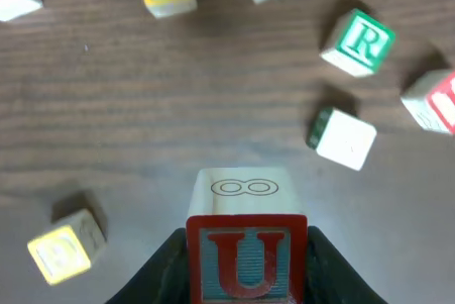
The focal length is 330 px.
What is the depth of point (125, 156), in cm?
23.0
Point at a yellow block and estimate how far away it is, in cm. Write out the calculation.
Pixel: (58, 251)
Edges: (48, 233), (70, 276)
Span in pixels = √((70 − 48)² + (276 − 233)²) = 48 px
Actual span ≈ 3.1 cm
Distance = focal length × actual span / span in pixels = 330 × 3.1 / 48 = 21.3 cm
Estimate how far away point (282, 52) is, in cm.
22.8
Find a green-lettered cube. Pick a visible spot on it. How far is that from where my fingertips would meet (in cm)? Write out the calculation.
Where the fingertips would meet: pixel (237, 246), depth ≈ 9.5 cm
Green-lettered cube: pixel (362, 38), depth ≈ 19.8 cm
Ahead = object depth − fingertip depth = 19.8 − 9.5 = 10.3 cm
Right of the fingertips ≈ 7.5 cm
Down from the fingertips ≈ -8.9 cm
Straight-line distance = √(ahead² + right² + down²) = √(10.3² + 7.5² + (-8.9)²) = 15.5 cm
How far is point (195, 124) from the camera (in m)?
0.231
